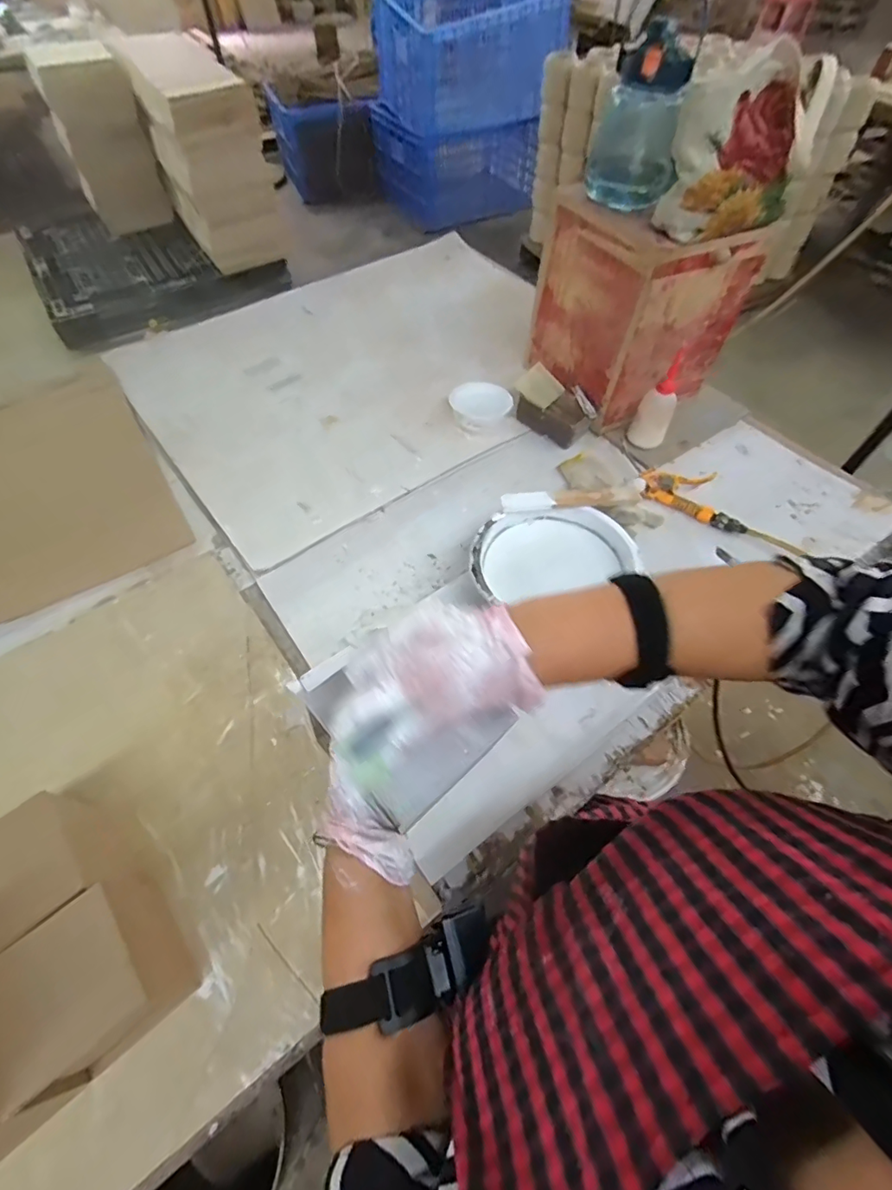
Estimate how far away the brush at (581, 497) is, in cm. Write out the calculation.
Edge pixels: (501, 508), (643, 492)
True span across the view ≈ 20.4 cm
Span in pixels = √((643 - 501)² + (508 - 492)²) = 143 px
Focal length ≈ 510 px
Distance from the camera = focal length × true span / span in pixels = 510 × 20.4 / 143 = 72.8 cm
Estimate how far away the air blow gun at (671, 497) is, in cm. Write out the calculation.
Edge pixels: (642, 479), (748, 527)
True span across the view ≈ 19.5 cm
Span in pixels = √((748 - 642)² + (527 - 479)²) = 116 px
Distance from the camera = focal length × true span / span in pixels = 510 × 19.5 / 116 = 85.7 cm
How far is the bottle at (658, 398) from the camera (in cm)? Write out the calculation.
Edge pixels: (684, 350), (637, 448)
True span across the view ≈ 18.9 cm
Span in pixels = √((684 - 637)² + (448 - 350)²) = 109 px
Distance from the camera = focal length × true span / span in pixels = 510 × 18.9 / 109 = 88.4 cm
